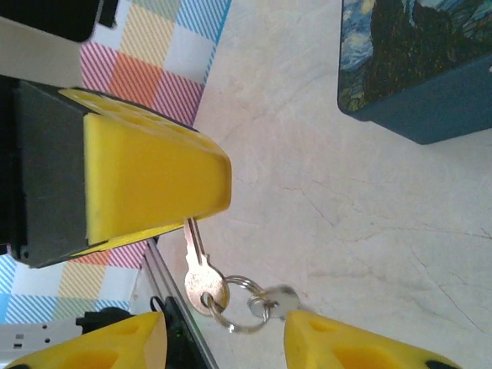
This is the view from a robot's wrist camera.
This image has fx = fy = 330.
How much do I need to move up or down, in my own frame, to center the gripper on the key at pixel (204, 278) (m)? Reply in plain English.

0.008 meters up in the tool frame.

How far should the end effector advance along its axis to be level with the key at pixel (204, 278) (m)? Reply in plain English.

0.011 meters ahead.

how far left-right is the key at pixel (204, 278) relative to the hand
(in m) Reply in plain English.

Estimate: 0.006 meters to the left.

